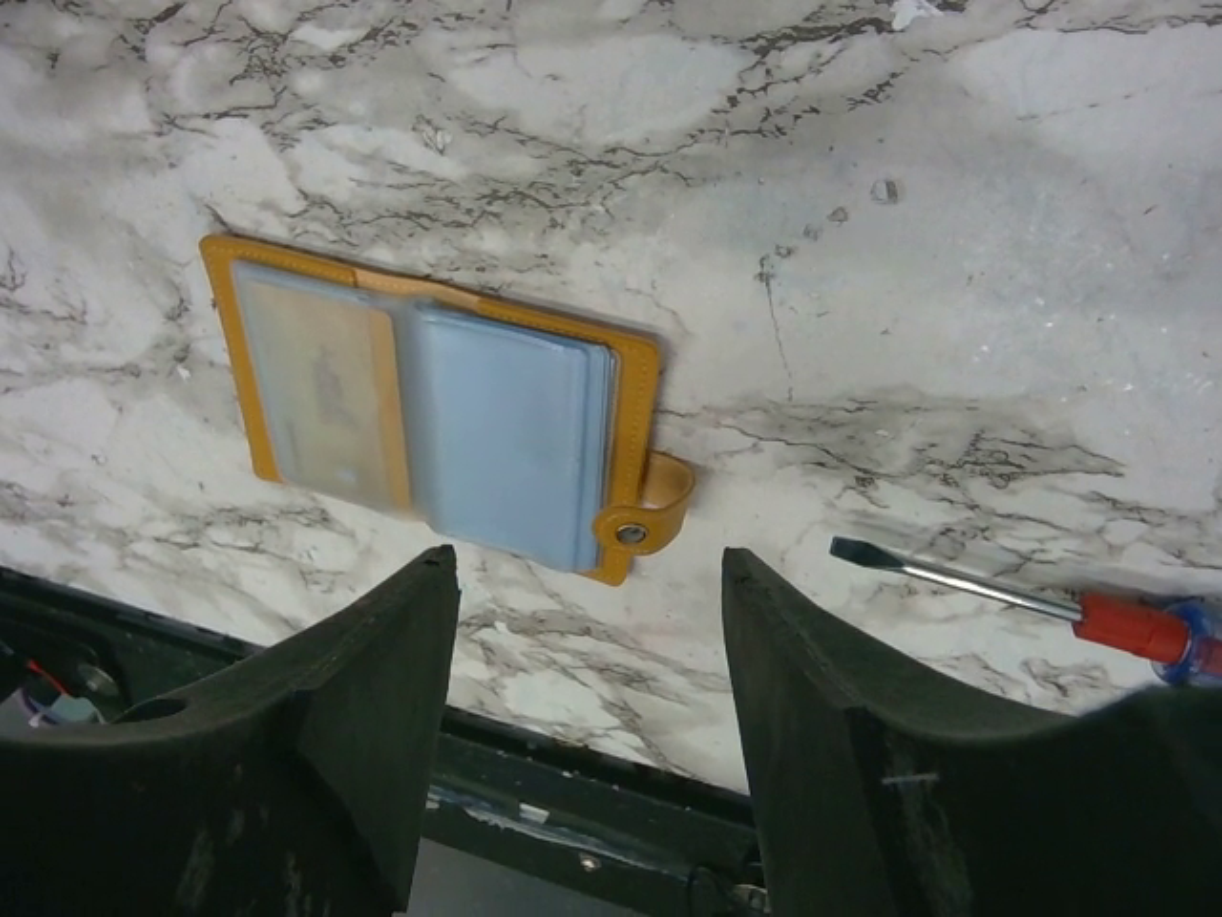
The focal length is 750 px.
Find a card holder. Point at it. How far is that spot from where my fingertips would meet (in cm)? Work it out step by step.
Where the fingertips would meet: pixel (587, 562), depth: about 14.9 cm
Card holder: pixel (482, 415), depth: about 24.5 cm
Forward = object depth - fingertip depth = 24.5 - 14.9 = 9.6 cm
Right of the fingertips: about -3.8 cm
Down from the fingertips: about -3.5 cm
Straight-line distance = sqrt(forward^2 + right^2 + down^2) = sqrt(9.6^2 + (-3.8)^2 + (-3.5)^2) = 10.9 cm
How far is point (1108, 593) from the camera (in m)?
0.223
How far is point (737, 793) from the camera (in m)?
0.347
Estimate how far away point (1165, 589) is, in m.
0.217
